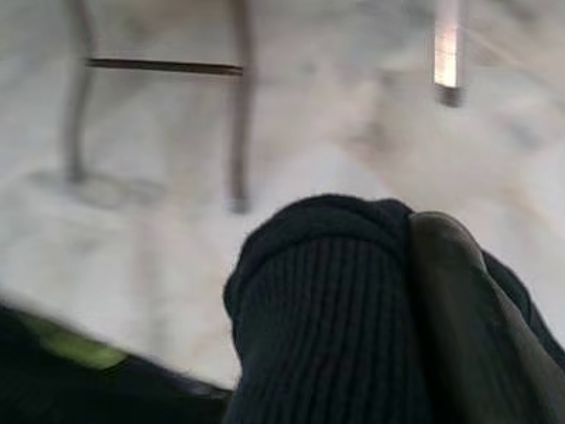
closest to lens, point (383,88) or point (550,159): point (550,159)
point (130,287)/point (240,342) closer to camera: point (240,342)
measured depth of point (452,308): 6.7 cm
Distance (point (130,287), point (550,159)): 69.7 cm
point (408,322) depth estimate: 6.7 cm
